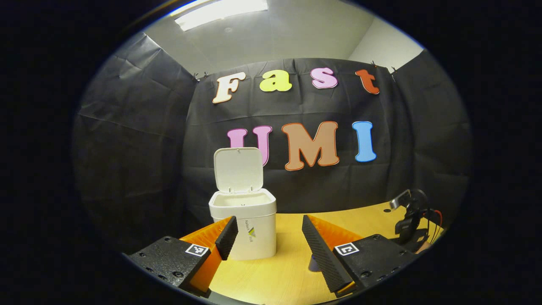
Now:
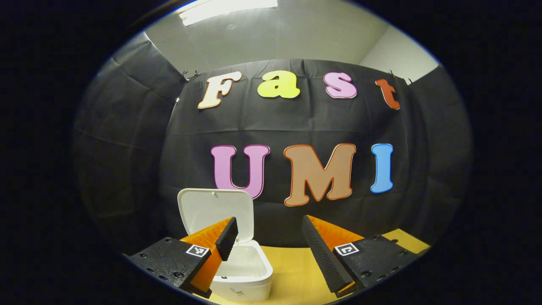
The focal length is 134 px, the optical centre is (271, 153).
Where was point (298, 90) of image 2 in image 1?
[290, 85]
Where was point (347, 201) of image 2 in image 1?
[336, 168]
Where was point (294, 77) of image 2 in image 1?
[287, 75]
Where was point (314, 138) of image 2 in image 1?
[304, 118]
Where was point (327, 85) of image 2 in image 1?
[313, 79]
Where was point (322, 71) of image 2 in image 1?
[309, 68]
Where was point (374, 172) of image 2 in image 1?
[357, 144]
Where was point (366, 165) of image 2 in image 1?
[349, 138]
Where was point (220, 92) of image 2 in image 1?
[230, 89]
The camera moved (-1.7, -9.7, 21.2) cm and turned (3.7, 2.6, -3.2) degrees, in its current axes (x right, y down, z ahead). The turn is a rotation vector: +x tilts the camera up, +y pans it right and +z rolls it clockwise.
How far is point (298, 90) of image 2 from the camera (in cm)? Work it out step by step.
Same point in image 1: (290, 85)
Lens distortion: too large to triangulate
Estimated depth ≈ 62.1 cm
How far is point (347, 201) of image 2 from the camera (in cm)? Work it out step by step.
Same point in image 1: (336, 168)
Lens distortion: too large to triangulate
Estimated depth ≈ 51.2 cm
